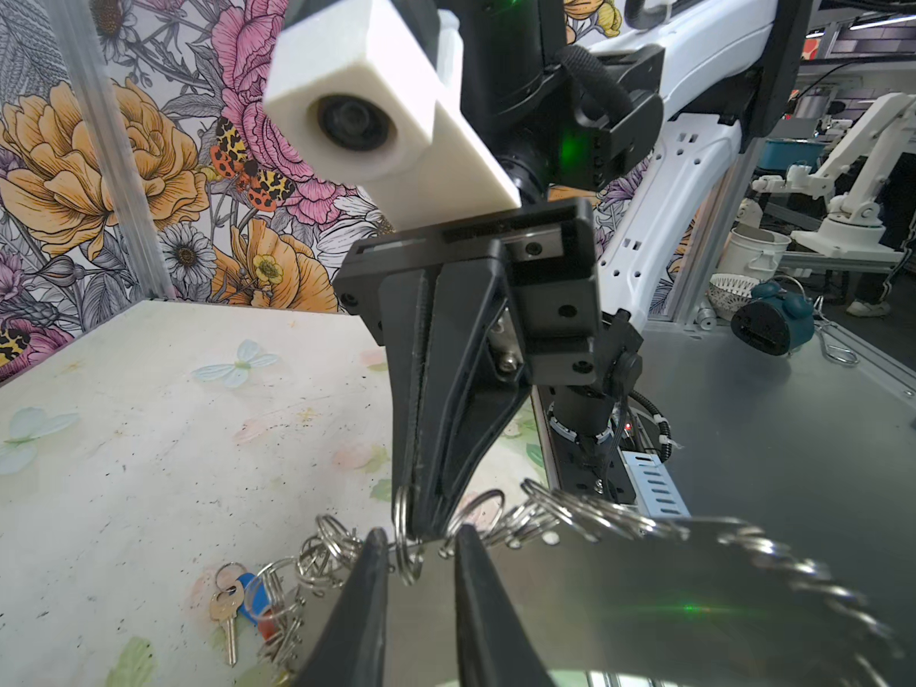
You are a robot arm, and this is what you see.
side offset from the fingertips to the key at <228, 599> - 15.0 cm left
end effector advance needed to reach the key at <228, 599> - 12.2 cm
